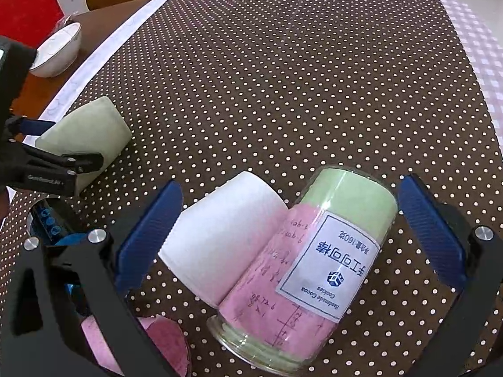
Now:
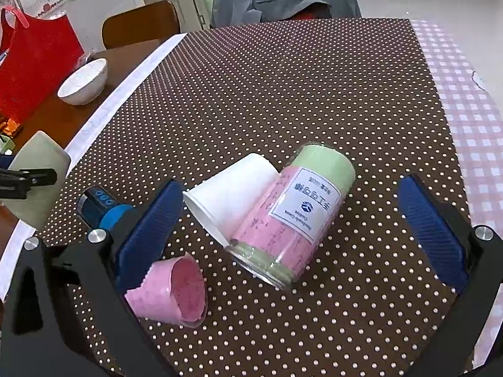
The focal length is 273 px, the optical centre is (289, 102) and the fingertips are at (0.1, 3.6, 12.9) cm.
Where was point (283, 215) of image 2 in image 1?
[299, 294]
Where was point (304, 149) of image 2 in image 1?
[324, 172]
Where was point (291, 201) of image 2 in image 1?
[311, 271]
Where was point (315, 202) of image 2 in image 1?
[347, 269]
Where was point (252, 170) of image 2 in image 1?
[246, 199]
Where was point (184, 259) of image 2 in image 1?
[162, 320]
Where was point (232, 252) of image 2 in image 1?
[221, 337]
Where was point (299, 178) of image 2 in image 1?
[324, 233]
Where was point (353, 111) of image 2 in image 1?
[374, 100]
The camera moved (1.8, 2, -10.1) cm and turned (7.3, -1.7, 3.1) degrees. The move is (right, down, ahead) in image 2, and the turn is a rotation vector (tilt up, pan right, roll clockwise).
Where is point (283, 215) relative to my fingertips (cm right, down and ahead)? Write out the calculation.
Same point in image 1: (299, 294)
Lens distortion: too large to triangulate
Depth by eye ≈ 20.0 cm
Right of the camera ≈ -0.5 cm
Down from the camera ≈ 8.8 cm
From the fingertips = (right, down, depth) - fingertips = (-0.5, 8.8, 20.0) - (0.1, 3.6, 12.9) = (-0.6, 5.2, 7.1) cm
Between the fingers? no
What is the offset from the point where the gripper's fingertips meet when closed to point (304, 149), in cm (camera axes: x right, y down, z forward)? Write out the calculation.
Same point in image 1: (324, 172)
Lens distortion: small
Corrected for the turn = (324, 172) rotated by (-7.3, 1.7, -3.1) degrees = (339, 209)
Parallax in y = 209 - 149 = 60 px
Pixels from centre = 209 - 102 = 107 px
Depth = (focal length × move down - pixels from centre × move ahead) / parallax = (273 × 2 - 107 × (-10.1)) / 60 = (546 - (-1080.7)) / 60 = 1626.7 / 60 = 27.1 cm
Right of the camera = (x - centre x) × depth / focal length = (304 - 289) × 27.1 / 273 = 1.5 cm
Down from the camera = (y - centre y) × depth / focal length = (149 - 102) × 27.1 / 273 = 4.7 cm
From the fingertips = (right, down, depth) - fingertips = (1.5, 4.7, 27.1) - (0.1, 3.6, 12.9) = (1.4, 1.1, 14.2) cm
Between the fingers? no
